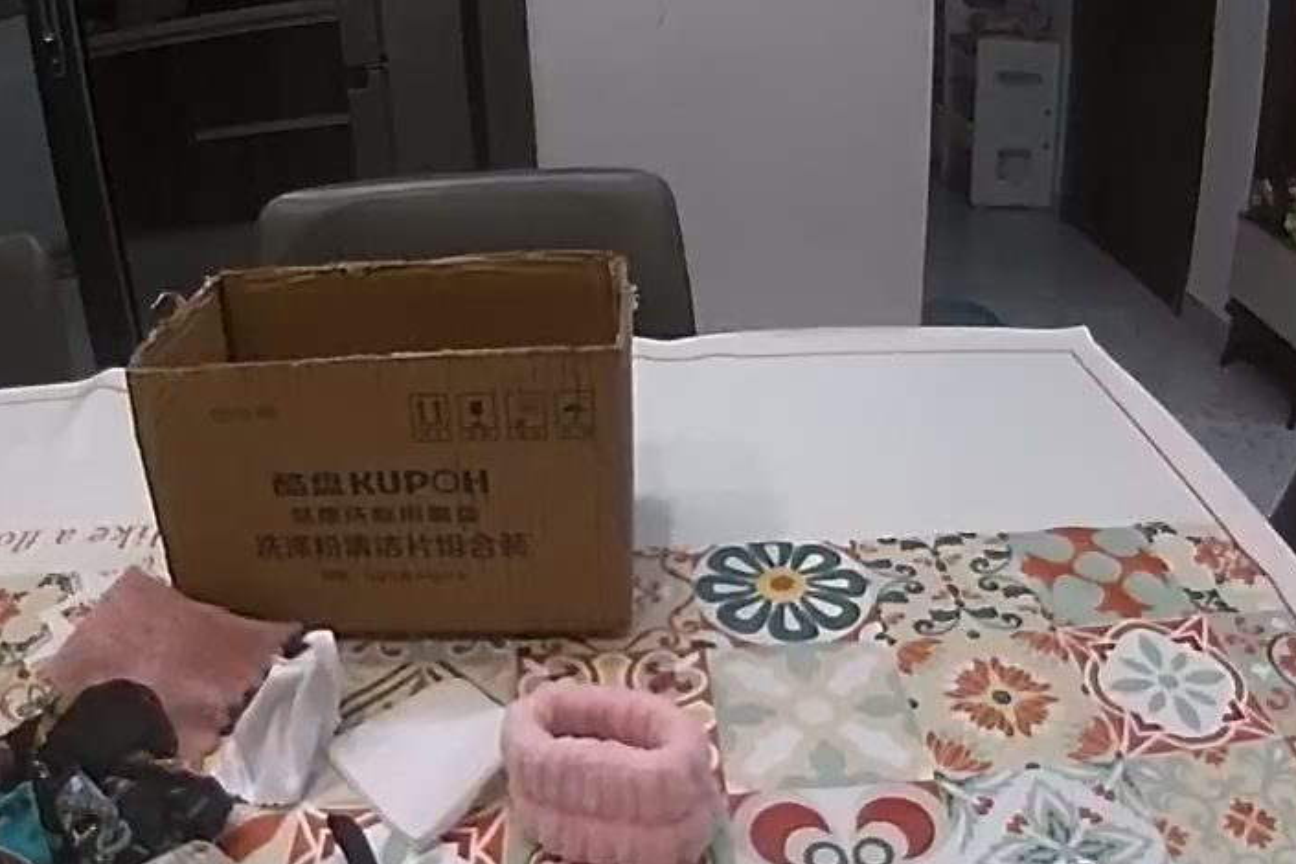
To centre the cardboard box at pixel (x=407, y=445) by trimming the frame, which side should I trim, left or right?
right
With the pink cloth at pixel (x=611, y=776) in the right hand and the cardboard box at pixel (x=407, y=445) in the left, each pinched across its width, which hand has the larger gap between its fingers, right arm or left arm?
left arm
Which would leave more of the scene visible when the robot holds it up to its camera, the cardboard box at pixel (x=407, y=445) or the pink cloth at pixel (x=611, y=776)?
the pink cloth
